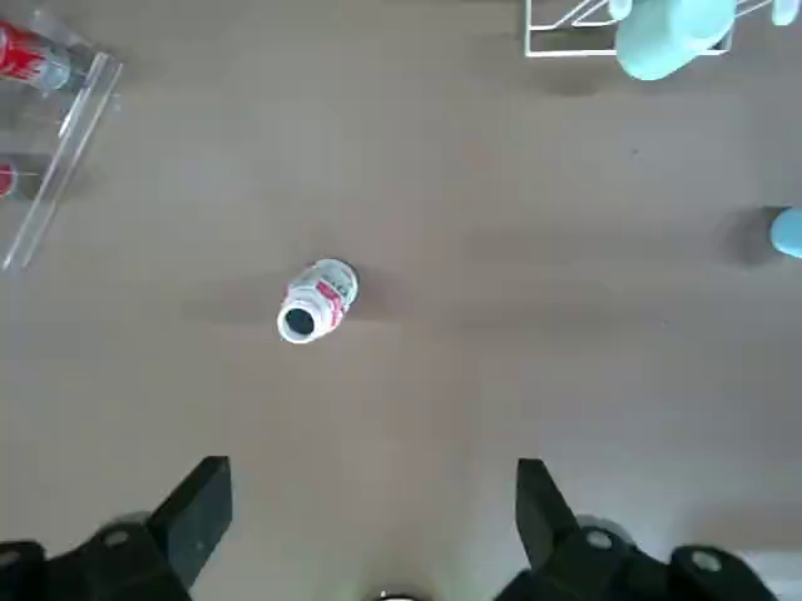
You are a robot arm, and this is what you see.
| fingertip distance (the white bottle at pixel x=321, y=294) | 314 mm |
